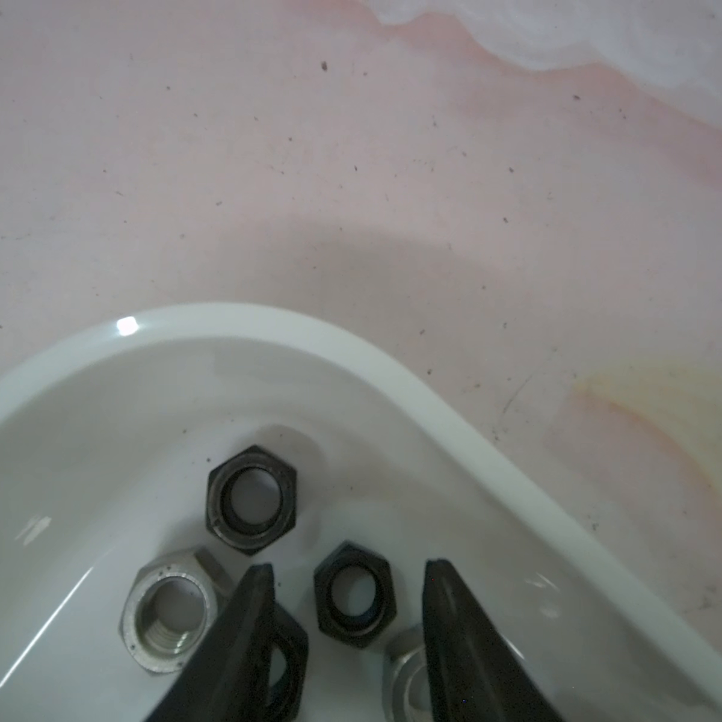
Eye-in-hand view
* **the black hex nut @ <356, 630> grasp width:** 2.1 cm
* **the black hex nut @ <356, 630> observed depth:** 10.6 cm
